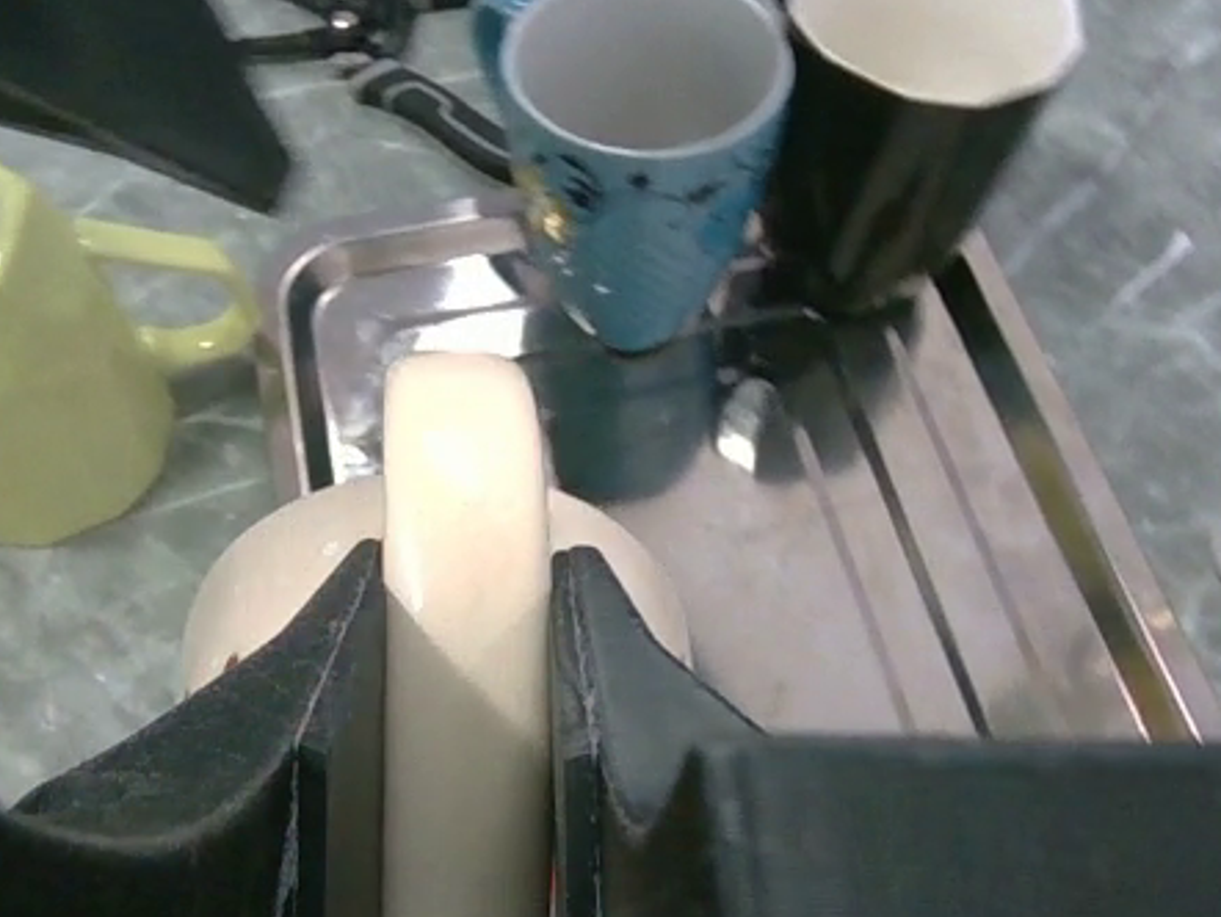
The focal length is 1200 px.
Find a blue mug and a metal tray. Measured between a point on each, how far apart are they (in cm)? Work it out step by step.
Blue mug: pixel (636, 59), depth ≈ 37.3 cm
Metal tray: pixel (849, 473), depth ≈ 39.3 cm
Difference in the image plane ≈ 14.8 cm
Depth difference = 39.3 - 37.3 = 2.0 cm
Distance = √(difference in the image plane² + depth difference²) = √(14.8² + 2.0²) = 14.9 cm
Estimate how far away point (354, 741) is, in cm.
10.6
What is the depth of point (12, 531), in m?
0.370
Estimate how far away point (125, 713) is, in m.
0.353
